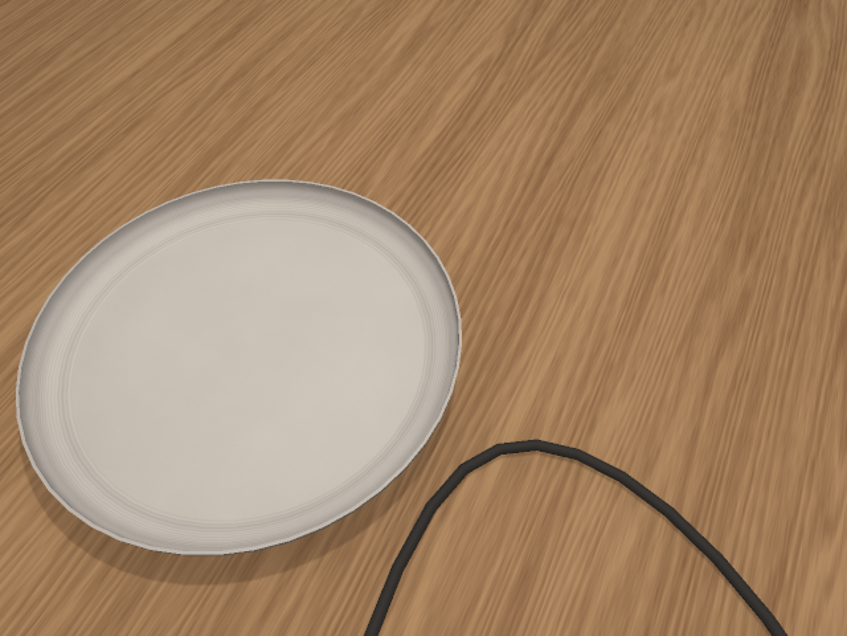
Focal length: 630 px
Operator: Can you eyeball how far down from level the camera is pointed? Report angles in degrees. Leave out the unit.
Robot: 55
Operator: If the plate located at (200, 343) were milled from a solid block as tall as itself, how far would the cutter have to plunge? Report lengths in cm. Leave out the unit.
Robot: 1.3
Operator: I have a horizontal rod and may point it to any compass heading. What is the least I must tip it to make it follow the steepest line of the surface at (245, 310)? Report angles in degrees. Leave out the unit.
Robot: 0
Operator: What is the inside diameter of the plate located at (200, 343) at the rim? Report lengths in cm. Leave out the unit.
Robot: 18.5
